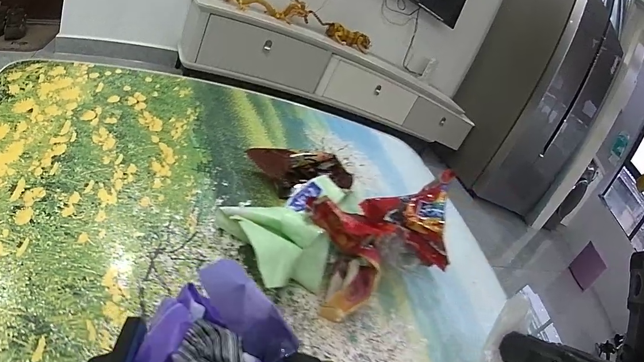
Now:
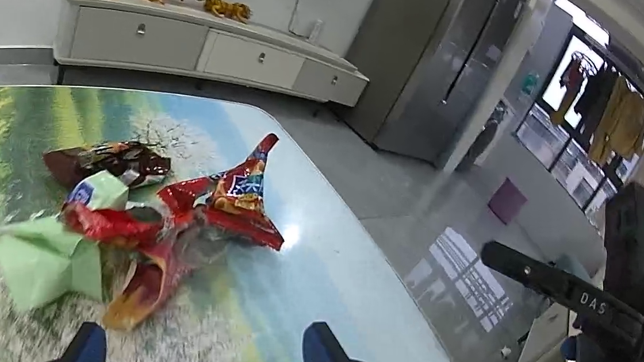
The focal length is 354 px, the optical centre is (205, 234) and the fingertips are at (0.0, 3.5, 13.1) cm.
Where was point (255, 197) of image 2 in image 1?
[439, 221]
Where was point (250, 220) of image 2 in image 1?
[431, 241]
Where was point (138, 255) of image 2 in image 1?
[352, 256]
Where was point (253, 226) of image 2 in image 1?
[431, 246]
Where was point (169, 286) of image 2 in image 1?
[374, 288]
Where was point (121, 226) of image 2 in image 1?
[361, 227]
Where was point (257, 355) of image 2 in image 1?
[426, 359]
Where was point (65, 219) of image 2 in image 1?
[311, 212]
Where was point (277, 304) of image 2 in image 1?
[437, 318]
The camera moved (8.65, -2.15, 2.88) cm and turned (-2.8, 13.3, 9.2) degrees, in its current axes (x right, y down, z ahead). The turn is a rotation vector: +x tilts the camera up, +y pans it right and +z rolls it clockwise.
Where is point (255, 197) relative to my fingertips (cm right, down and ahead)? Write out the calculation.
Same point in image 1: (439, 221)
Lens distortion: too large to triangulate
Estimated depth ~ 24.2 cm
Right of the camera = (x - centre x) * depth / focal length = (255 - 205) * 24.2 / 354 = 3.4 cm
Down from the camera = (y - centre y) * depth / focal length = (197 - 234) * 24.2 / 354 = -2.5 cm
From the fingertips = (right, down, depth) - fingertips = (3.4, -2.5, 24.2) - (0.0, 3.5, 13.1) = (3.4, -6.0, 11.1) cm
Between the fingers? no
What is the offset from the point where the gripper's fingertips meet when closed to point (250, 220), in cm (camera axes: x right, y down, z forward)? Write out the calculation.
Same point in image 1: (431, 241)
Lens distortion: too large to triangulate
Estimated depth ~ 25.0 cm
Right of the camera = (x - centre x) * depth / focal length = (250 - 205) * 25.0 / 354 = 3.2 cm
Down from the camera = (y - centre y) * depth / focal length = (220 - 234) * 25.0 / 354 = -1.0 cm
From the fingertips = (right, down, depth) - fingertips = (3.2, -1.0, 25.0) - (0.0, 3.5, 13.1) = (3.2, -4.5, 11.9) cm
Between the fingers? no
